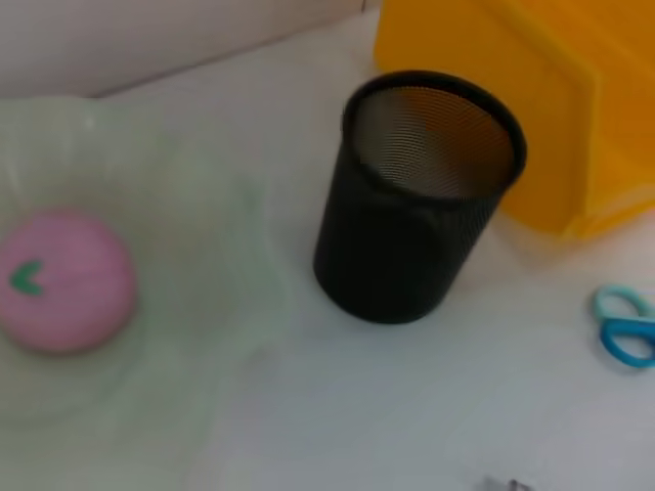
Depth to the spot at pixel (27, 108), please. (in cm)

Somewhere near 31.3 centimeters.

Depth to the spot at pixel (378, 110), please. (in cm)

Somewhere near 30.2 centimeters.

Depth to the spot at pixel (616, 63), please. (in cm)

Somewhere near 41.7 centimeters.

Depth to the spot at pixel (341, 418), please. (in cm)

Somewhere near 29.9 centimeters.

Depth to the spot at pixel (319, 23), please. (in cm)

Somewhere near 48.5 centimeters.

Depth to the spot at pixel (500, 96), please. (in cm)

Somewhere near 35.3 centimeters.

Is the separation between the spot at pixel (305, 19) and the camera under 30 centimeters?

No.

